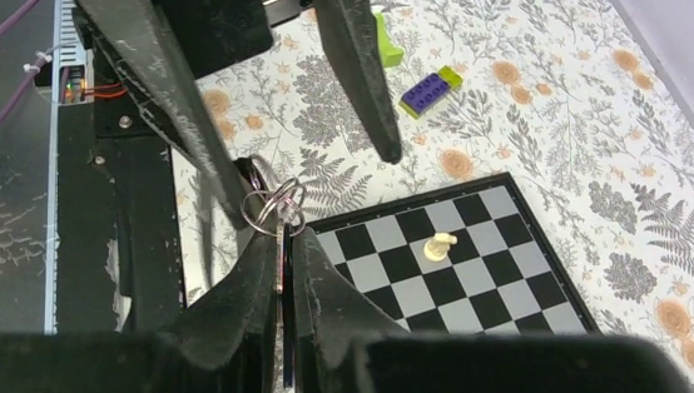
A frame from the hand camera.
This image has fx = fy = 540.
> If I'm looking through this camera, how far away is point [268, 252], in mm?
Approximately 119 mm
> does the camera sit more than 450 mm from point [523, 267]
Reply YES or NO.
YES
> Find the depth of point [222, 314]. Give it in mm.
Approximately 85 mm
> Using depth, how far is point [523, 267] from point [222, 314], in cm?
Approximately 56.1 cm
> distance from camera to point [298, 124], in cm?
Approximately 65.1 cm
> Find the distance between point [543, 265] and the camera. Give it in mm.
Approximately 612 mm
